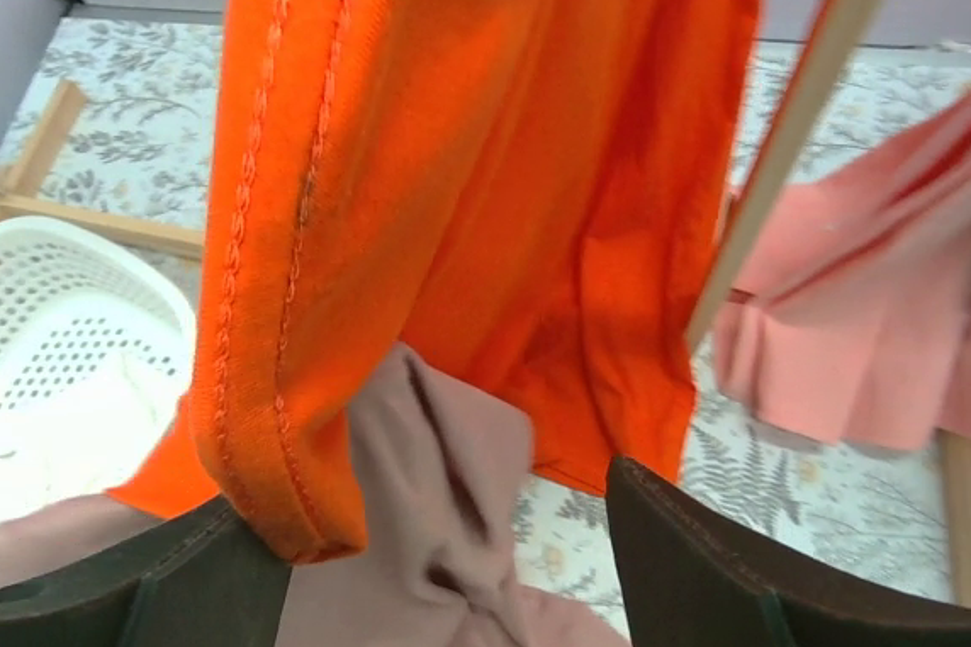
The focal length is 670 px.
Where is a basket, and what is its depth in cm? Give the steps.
Location: (36, 298)
Opposite edges: (18, 218), (57, 392)
Span in the image = sqrt((57 - 18)^2 + (392 - 218)^2) = 178 px
True span: about 13.7 cm
Depth = focal length * true span / span in the image = 670 * 13.7 / 178 = 51.6 cm
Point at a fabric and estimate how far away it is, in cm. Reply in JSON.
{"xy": [861, 335], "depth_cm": 41.7}
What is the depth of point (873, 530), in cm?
42.5
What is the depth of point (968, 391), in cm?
39.5
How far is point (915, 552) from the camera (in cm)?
41.7
